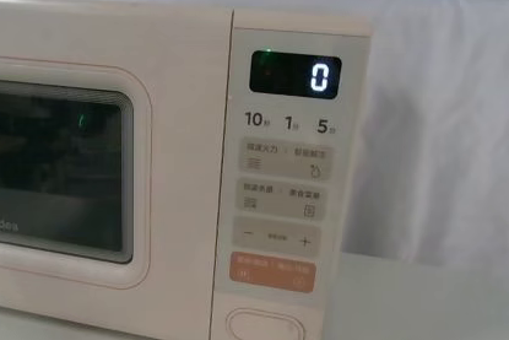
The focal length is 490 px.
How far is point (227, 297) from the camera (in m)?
0.351
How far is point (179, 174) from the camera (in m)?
0.325
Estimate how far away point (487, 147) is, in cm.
60.2
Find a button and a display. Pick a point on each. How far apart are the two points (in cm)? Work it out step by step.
Button: pixel (277, 330), depth ~ 35.2 cm
Display: pixel (280, 73), depth ~ 28.6 cm
Gap across the image ~ 16.6 cm
Depth gap = 35.2 - 28.6 = 6.6 cm
Distance = sqrt(gap across the image**2 + depth gap**2) = sqrt(16.6**2 + 6.6**2) = 17.9 cm
